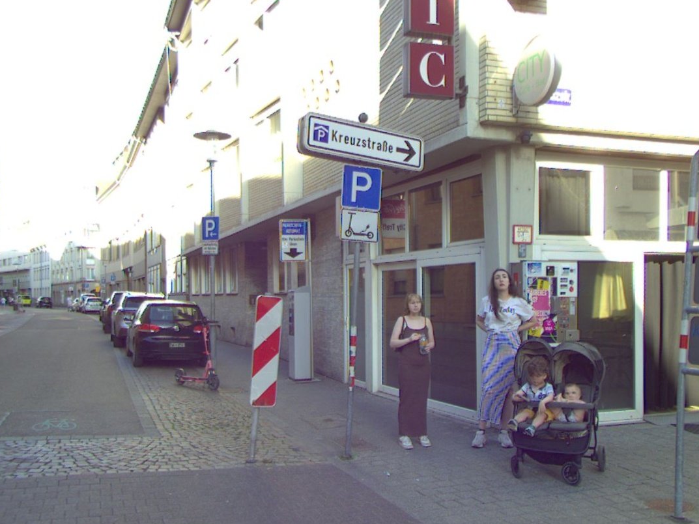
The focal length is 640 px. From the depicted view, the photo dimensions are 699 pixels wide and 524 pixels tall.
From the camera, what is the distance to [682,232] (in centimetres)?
487

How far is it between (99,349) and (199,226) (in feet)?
22.6

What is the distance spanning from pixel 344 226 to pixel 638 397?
4595mm

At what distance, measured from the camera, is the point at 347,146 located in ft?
21.2

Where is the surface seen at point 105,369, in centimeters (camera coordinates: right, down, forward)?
(-480, 203, 1218)

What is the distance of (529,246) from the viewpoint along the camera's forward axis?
7435 mm

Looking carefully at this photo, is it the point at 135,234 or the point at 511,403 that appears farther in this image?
the point at 135,234

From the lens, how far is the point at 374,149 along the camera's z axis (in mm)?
6603

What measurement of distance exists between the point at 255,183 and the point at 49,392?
762cm

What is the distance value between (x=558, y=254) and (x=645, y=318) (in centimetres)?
174

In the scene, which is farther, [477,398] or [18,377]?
[18,377]

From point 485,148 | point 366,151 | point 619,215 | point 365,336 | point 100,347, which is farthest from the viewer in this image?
point 619,215

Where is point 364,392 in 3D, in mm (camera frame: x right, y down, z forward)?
(220, 1913, 9752)

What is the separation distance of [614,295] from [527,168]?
15.8 feet

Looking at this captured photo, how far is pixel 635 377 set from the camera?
26.1 ft

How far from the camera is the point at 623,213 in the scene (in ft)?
78.8

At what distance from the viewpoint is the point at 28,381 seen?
400 inches

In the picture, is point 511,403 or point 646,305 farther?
point 646,305

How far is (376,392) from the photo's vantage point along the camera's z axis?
31.4ft

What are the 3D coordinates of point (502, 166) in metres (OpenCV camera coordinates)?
(1.66, -1.00, 7.30)

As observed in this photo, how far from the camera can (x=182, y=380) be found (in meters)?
11.5

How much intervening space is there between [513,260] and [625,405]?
2.46m

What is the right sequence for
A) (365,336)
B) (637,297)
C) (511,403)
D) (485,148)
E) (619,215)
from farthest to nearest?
(619,215), (365,336), (637,297), (485,148), (511,403)
